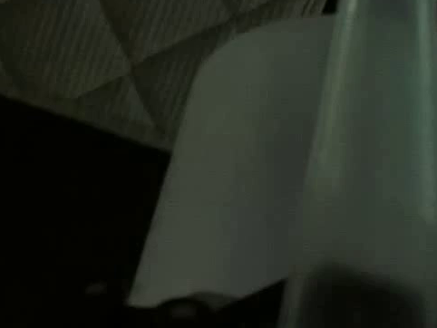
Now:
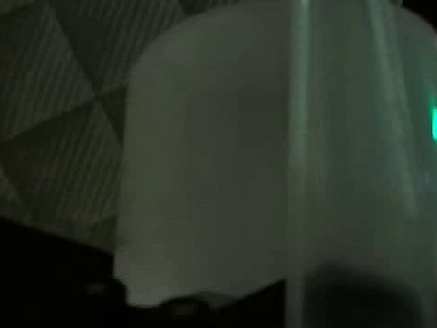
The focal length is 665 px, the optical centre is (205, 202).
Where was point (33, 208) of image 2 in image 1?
[19, 79]
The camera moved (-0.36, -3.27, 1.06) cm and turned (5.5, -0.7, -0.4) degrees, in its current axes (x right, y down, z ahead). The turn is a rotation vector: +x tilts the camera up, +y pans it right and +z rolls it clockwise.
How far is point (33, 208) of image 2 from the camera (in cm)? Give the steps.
In image 1: (19, 79)
Lens distortion: small
Without the rotation = (19, 79) rotated by (-5.5, 0.7, 0.4) degrees = (31, 143)
Disparity in y = 143 - 208 = -65 px
Pixels from centre = 143 - 202 = -59 px
Depth = (focal length * move down - pixels from centre * move ahead) / disparity = (665 * (-3.27) - (-59) * 1.06) / (-65) = (-2174.55 - (-62.54)) / (-65) = -2112.01 / (-65) = 32.5 cm
